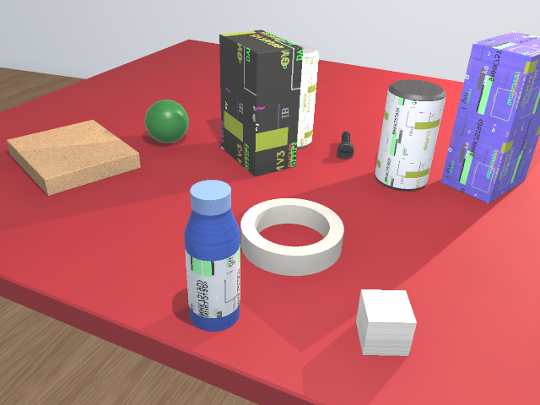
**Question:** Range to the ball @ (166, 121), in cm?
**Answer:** Approximately 69.4cm

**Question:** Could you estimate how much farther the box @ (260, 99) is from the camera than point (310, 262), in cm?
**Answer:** Approximately 12.0cm

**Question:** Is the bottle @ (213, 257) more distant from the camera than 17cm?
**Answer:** Yes

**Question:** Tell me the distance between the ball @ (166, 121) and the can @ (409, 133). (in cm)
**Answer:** Approximately 31.8cm

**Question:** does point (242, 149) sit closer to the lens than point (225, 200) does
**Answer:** No

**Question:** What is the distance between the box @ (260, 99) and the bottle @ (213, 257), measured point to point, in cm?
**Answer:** Approximately 27.4cm

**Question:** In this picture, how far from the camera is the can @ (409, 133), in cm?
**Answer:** Approximately 59.5cm

